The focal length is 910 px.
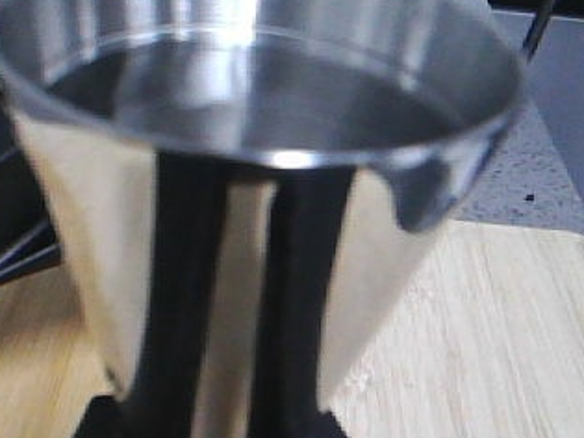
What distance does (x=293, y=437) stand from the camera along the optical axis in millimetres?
93

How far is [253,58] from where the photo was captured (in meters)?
0.099

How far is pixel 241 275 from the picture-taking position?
69mm

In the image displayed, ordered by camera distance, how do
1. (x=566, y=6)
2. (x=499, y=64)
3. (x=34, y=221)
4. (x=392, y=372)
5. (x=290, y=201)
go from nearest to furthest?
(x=290, y=201) → (x=499, y=64) → (x=34, y=221) → (x=392, y=372) → (x=566, y=6)

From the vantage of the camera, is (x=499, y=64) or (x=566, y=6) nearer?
(x=499, y=64)

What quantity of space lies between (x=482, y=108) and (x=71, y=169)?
3.8cm

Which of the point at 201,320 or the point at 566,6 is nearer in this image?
the point at 201,320

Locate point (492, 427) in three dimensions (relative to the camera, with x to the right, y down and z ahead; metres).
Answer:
(0.050, 0.052, 0.237)

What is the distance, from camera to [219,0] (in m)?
0.098

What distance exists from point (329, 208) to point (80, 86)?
0.037 metres

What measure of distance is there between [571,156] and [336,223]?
32.36 inches

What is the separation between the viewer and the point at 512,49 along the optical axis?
8.3 cm

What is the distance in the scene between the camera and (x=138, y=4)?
0.094 m

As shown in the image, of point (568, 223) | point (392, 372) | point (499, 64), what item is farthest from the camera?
point (568, 223)

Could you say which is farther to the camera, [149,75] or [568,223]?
[568,223]

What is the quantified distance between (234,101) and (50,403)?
149mm

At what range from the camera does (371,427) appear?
0.760 feet

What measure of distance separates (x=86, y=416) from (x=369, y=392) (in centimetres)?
14.9

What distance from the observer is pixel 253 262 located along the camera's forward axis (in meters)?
0.068

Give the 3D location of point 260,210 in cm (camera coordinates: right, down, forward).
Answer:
(-0.2, -0.1, 6.4)

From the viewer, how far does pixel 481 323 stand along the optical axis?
0.895ft

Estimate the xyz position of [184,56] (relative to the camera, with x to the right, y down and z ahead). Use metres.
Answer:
(-0.012, -0.017, 0.097)
